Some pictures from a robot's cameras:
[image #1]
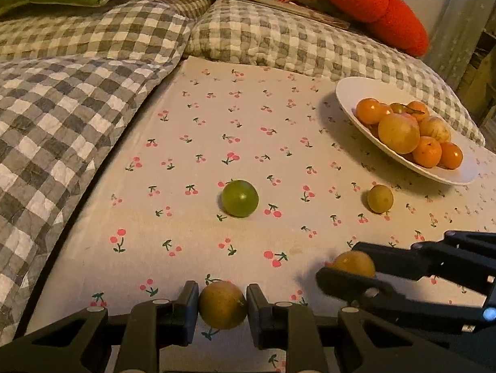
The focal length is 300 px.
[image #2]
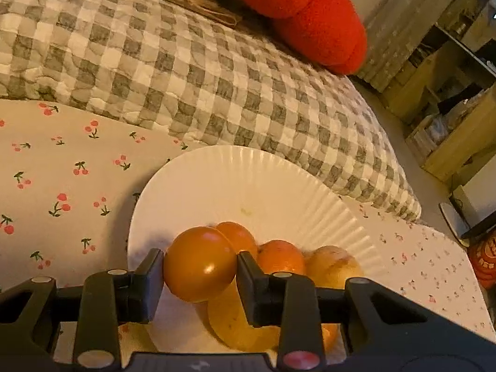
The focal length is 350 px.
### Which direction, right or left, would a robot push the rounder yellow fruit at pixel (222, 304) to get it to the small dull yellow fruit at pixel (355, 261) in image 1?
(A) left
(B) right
(B)

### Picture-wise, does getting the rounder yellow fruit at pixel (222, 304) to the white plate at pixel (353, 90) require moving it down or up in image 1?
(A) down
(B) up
(B)

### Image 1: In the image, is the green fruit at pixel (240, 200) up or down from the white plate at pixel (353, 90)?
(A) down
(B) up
(A)

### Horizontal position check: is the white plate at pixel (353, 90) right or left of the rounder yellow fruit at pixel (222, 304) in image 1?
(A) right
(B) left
(A)

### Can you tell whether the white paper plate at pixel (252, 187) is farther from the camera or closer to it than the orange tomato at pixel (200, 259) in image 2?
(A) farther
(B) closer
(A)

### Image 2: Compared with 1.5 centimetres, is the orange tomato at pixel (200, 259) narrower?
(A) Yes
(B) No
(B)

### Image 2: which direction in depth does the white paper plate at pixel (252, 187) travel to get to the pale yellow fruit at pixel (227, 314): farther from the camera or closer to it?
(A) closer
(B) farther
(A)

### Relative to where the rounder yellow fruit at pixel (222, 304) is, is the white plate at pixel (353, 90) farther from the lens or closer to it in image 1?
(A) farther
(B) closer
(A)

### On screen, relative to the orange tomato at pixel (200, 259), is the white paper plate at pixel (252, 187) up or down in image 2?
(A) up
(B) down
(A)

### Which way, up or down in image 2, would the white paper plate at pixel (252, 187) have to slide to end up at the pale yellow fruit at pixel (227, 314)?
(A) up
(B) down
(B)

